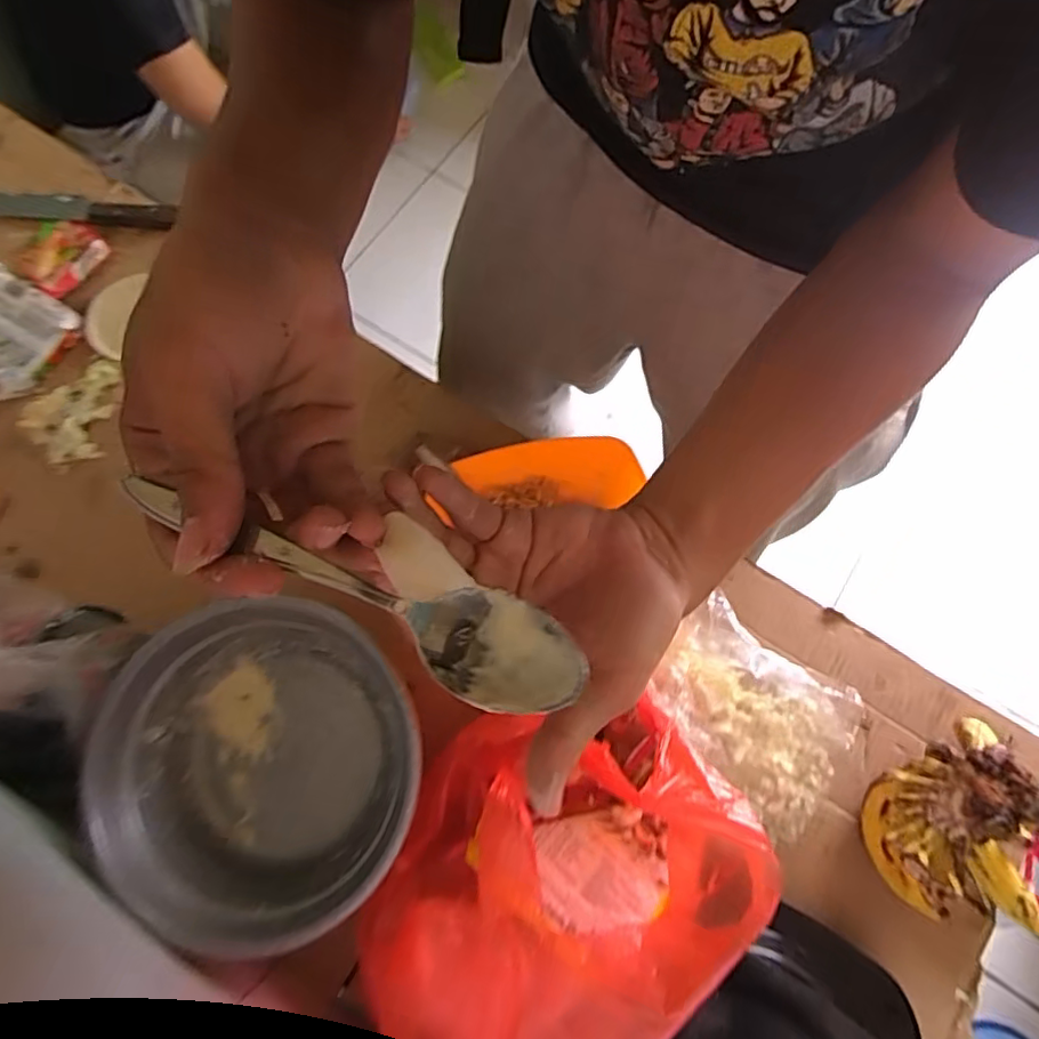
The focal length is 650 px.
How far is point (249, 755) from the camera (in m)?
0.474
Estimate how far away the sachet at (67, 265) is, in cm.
68.2
